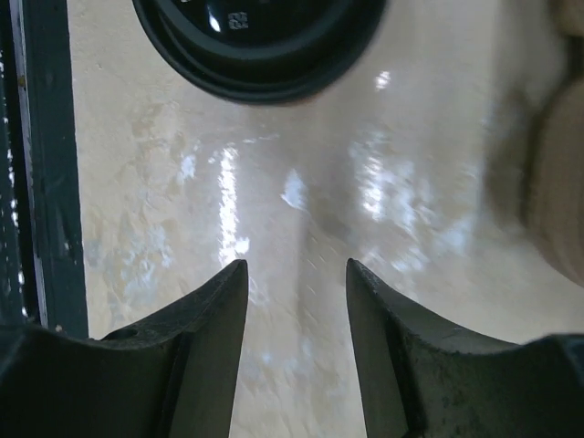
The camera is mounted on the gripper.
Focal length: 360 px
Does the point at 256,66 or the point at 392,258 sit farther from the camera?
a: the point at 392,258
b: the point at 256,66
a
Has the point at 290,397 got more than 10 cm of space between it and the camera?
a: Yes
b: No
a
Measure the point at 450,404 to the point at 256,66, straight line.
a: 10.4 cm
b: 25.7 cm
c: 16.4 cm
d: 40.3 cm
a
